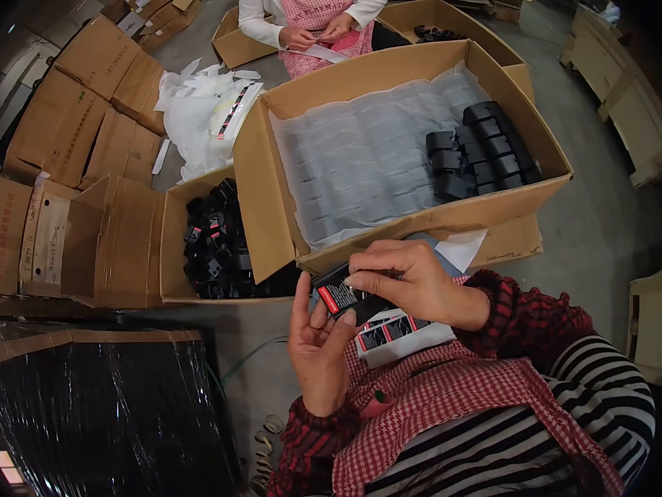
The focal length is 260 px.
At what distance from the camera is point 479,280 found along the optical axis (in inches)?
10.96

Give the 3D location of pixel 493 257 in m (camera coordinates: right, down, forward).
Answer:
(0.458, 0.023, 0.608)

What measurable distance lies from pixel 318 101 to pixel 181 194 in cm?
67.8

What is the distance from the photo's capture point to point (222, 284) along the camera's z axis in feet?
2.651

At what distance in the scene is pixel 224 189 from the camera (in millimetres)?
945

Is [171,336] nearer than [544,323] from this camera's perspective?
No

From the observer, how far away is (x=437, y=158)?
1.902ft

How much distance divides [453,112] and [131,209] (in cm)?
117.5

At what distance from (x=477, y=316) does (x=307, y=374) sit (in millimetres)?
186

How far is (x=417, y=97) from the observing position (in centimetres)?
64.7

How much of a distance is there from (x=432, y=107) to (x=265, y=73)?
1087 millimetres

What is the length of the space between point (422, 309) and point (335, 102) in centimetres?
68.6

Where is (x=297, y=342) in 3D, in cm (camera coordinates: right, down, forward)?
(-3.5, 10.0, 25.7)

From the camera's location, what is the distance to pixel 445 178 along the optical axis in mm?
560

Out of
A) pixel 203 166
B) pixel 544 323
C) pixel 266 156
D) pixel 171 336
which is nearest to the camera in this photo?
pixel 544 323

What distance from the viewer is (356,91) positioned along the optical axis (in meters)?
0.675

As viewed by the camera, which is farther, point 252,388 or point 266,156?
point 252,388

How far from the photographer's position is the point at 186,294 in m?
0.969

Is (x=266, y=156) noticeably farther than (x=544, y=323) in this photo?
Yes

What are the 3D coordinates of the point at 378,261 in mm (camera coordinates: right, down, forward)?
(46, 12, 245)

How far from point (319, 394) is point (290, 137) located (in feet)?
2.214

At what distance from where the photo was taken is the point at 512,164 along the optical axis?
48.9cm

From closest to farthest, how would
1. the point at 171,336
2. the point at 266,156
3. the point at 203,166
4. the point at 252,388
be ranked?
the point at 266,156
the point at 171,336
the point at 252,388
the point at 203,166
